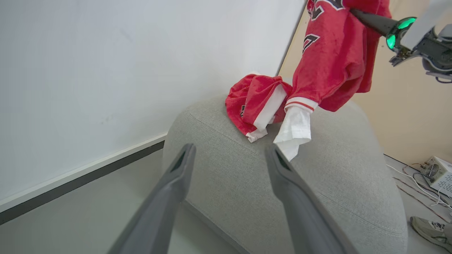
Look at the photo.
Measure the width of the red garment at (256, 98) from the image. Use mm. 129 mm
